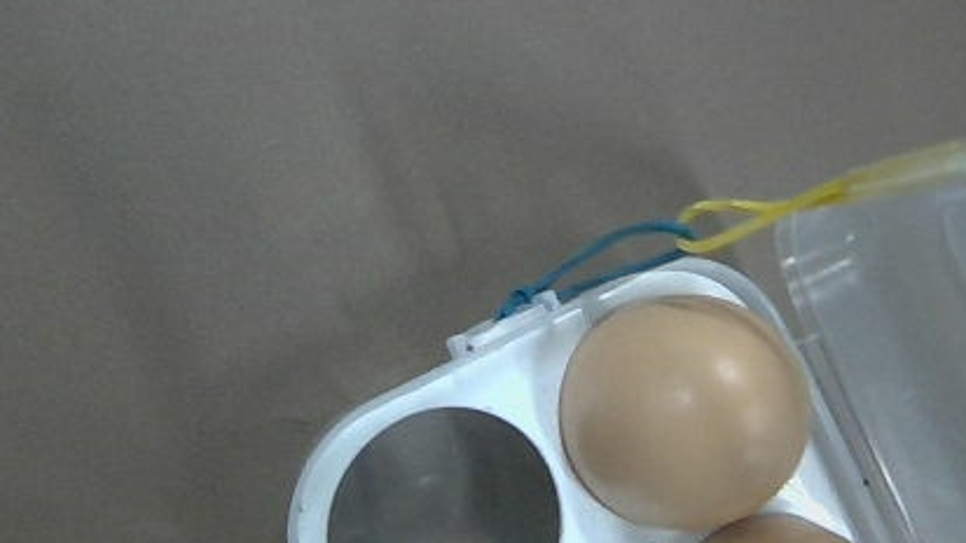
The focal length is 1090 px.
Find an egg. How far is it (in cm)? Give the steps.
Pixel: (684, 392)
Endpoints: (560, 414), (810, 414)
Apparent span = 810 - 560 = 250 px
Physical span ~ 4.5 cm
Distance = focal length * physical span / apparent span = 1090 * 4.5 / 250 = 19.6 cm
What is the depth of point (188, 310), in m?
0.212
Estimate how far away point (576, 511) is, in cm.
20.1
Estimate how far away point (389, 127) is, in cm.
23.0
